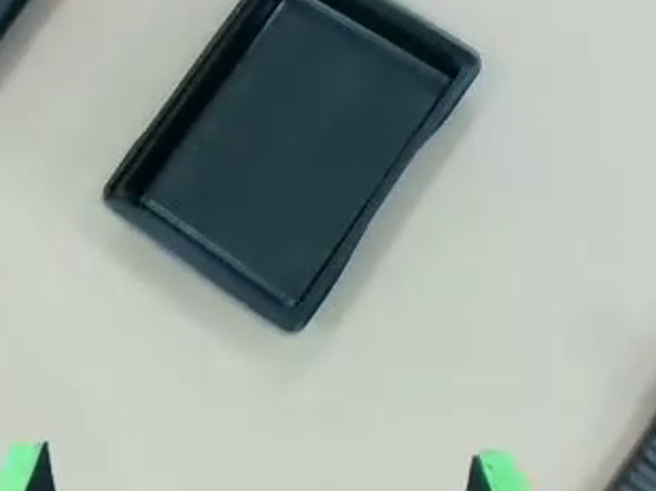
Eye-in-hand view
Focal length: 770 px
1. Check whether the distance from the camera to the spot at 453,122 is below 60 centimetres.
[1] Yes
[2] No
[1] Yes
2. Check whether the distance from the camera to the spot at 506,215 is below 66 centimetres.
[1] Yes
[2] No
[1] Yes
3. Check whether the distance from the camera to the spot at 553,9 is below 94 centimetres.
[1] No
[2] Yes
[2] Yes
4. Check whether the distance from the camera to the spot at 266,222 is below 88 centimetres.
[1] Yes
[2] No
[1] Yes
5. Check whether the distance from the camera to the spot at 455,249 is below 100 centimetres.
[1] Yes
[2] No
[1] Yes
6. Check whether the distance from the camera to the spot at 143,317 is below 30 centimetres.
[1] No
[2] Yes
[1] No
